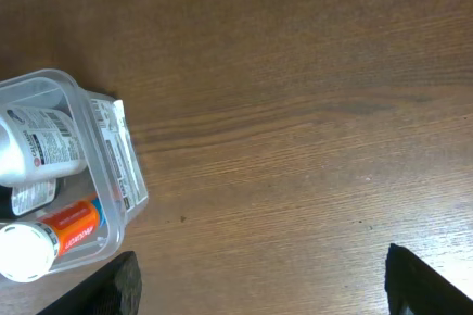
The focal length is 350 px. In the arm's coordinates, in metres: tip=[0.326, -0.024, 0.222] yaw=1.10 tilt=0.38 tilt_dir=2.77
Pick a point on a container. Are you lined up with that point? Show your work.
Container: at (46, 89)
Spot straight below the gripper: (259, 166)
Error right in the image ≈ -0.145 m
Error up in the image ≈ 0.062 m
Image right, in the arm's axes = (cos(yaw), sin(yaw)) = (cos(1.10), sin(1.10)) = (0.454, 0.891)
Image up, in the arm's axes = (-sin(yaw), cos(yaw)) = (-0.891, 0.454)
Move = error right * image right + error up * image up = -0.145 * (0.454, 0.891) + 0.062 * (-0.891, 0.454) = (-0.121, -0.101) m
New position = tip + move = (0.326, -0.024) + (-0.121, -0.101) = (0.205, -0.125) m
Distance to move = sqrt((-0.121)^2 + (-0.101)^2) = 0.158 m
Lined up (within 0.02 m)? 0.158 >= 0.02, so no
